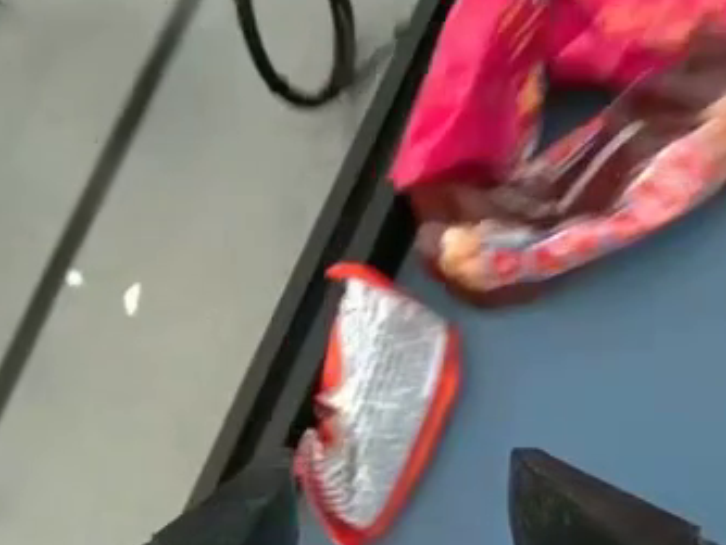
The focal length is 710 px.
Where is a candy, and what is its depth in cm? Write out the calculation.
Location: (374, 404)
Endpoints: (315, 403), (444, 425)
Apparent size = √((444 − 315)² + (425 − 403)²) = 131 px
Physical size ≈ 3.1 cm
Depth = focal length × physical size / apparent size = 710 × 3.1 / 131 = 16.8 cm
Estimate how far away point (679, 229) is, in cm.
16.8
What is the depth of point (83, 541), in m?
1.28
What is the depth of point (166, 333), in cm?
132.1
